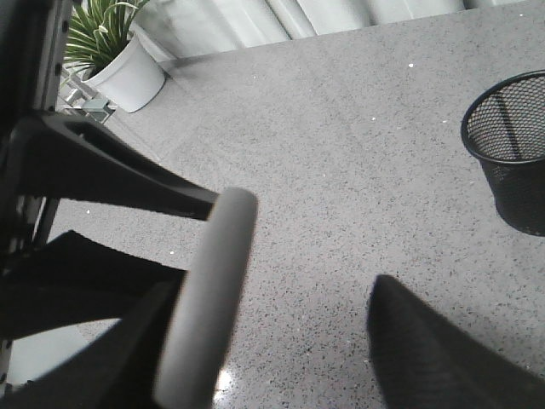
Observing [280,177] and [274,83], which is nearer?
[280,177]

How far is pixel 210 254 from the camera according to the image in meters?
0.086

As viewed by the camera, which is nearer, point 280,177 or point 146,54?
point 280,177

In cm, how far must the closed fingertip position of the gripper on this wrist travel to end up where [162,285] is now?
3.2

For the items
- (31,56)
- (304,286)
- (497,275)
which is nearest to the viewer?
(31,56)

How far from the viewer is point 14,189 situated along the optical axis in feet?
0.430

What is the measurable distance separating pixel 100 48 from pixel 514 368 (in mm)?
1120

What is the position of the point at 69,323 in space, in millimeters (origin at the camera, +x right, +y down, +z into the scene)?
(-74, 46, 151)

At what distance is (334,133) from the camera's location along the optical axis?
0.563m

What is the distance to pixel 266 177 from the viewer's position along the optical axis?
58.6cm

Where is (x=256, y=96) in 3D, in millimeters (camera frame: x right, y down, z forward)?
(-35, -179, 757)

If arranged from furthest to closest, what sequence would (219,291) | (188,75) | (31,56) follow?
1. (188,75)
2. (31,56)
3. (219,291)

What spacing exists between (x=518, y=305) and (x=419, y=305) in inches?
10.53

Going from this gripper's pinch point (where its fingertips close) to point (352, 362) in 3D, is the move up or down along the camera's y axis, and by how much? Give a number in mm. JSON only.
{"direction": "down", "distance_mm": 109}

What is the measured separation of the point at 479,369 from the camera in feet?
0.229

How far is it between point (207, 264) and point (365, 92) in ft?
1.768

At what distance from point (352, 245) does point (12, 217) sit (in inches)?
13.32

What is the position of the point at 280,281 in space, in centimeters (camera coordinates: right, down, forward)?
(0.5, 9.3, 45.3)

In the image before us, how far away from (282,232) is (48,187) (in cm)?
37.7

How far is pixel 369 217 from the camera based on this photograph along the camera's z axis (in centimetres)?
44.0

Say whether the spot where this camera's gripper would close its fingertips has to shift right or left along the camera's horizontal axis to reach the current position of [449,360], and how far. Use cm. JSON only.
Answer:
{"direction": "right", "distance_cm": 2.9}

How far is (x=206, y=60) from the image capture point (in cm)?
103.4

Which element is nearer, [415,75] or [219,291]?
[219,291]

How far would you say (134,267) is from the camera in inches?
6.69

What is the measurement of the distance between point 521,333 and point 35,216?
0.314 m

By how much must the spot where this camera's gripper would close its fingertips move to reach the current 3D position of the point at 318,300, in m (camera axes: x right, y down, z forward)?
(0.042, 0.071, 0.294)

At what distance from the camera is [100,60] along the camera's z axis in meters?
1.030
